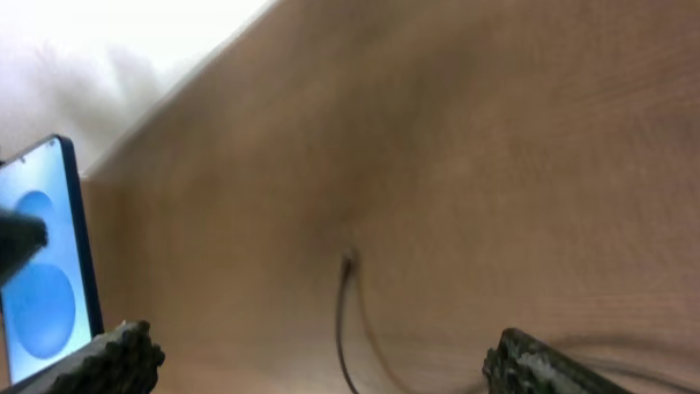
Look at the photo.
<question>Along the approach axis only, how far from the fingertips to the phone at <51, 316> (cm)? Just the number.</question>
<answer>9.9</answer>
<question>Does the end effector need a leftward or rightward shift to align with the phone at <51, 316>?</question>
<answer>left</answer>
